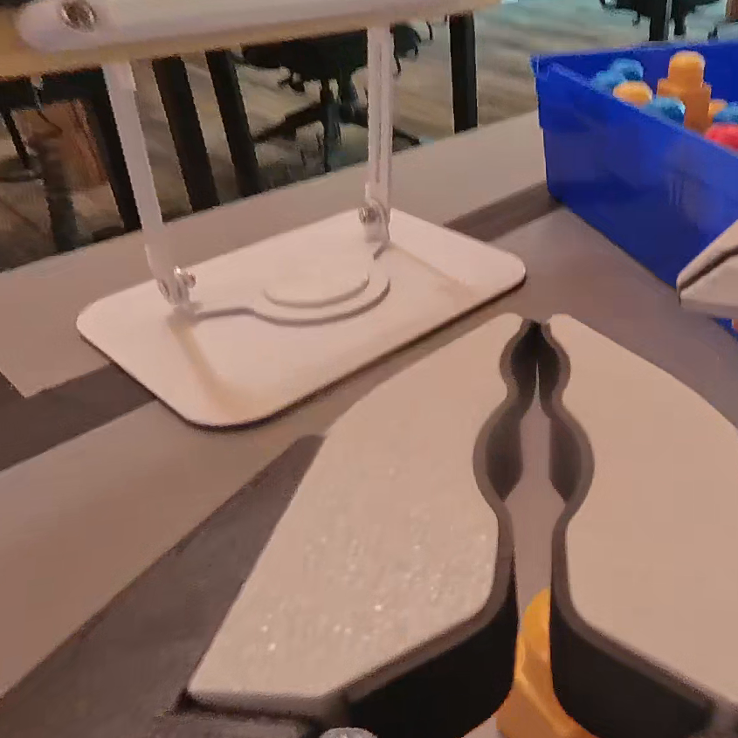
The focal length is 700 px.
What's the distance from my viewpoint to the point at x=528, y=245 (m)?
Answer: 0.479
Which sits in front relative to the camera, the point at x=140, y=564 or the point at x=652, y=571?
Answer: point at x=652, y=571
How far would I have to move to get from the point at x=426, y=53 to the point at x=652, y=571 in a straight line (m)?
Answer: 4.748
